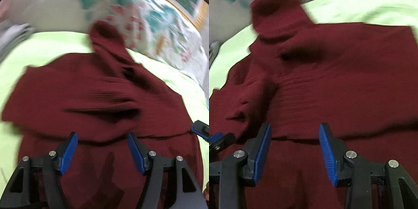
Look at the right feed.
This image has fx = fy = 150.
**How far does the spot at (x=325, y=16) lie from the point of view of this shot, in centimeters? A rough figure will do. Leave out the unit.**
31

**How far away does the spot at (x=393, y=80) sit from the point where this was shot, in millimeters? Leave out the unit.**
175

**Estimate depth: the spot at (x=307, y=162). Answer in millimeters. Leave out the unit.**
186

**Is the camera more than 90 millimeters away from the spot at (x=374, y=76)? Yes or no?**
yes

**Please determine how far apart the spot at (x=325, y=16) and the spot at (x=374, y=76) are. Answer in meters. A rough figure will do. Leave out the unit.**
0.21

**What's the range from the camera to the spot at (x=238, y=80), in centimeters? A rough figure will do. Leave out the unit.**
34

